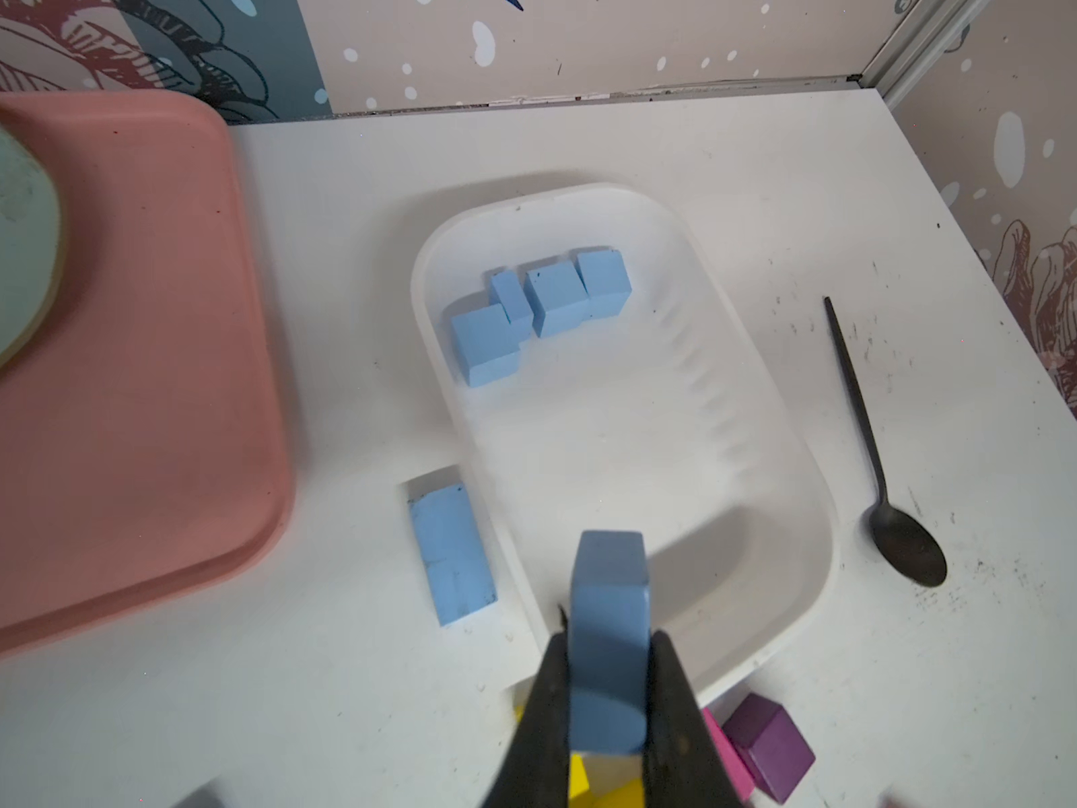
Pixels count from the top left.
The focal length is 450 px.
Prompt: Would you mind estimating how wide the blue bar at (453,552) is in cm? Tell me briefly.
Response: roughly 2.9 cm

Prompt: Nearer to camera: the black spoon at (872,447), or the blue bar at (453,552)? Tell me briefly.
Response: Going with the blue bar.

